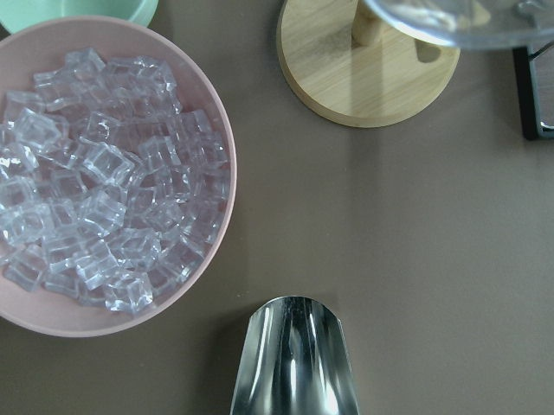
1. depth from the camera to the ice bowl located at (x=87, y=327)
The camera is 25.2 centimetres from the ice bowl located at (x=87, y=327).
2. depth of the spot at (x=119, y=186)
The camera is 29.5 centimetres from the spot at (x=119, y=186).
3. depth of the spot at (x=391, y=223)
The camera is 33.1 centimetres from the spot at (x=391, y=223).
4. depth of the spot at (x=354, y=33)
The camera is 32.2 centimetres from the spot at (x=354, y=33).
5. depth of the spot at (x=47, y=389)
The camera is 34.4 centimetres from the spot at (x=47, y=389).
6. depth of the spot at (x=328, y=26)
The camera is 33.1 centimetres from the spot at (x=328, y=26).
